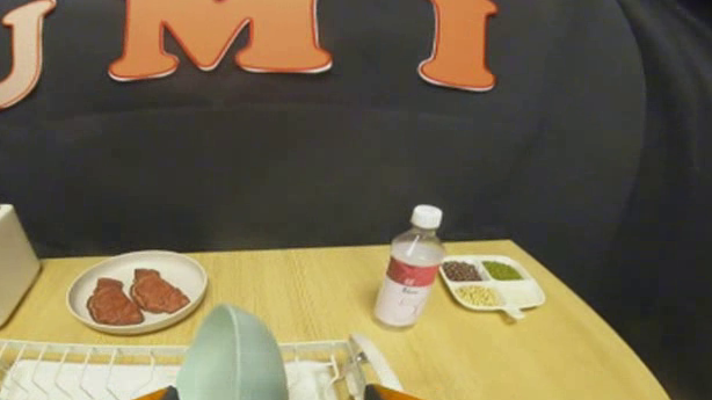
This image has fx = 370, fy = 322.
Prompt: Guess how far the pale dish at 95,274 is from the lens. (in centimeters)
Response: 43.1 cm

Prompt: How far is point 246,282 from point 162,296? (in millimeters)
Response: 128 mm

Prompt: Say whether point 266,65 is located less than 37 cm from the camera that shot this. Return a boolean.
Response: false

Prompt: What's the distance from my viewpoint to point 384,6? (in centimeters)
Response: 50.6 cm

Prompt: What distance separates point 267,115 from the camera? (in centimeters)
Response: 52.7 cm

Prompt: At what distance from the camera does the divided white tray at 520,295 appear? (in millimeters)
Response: 561 mm

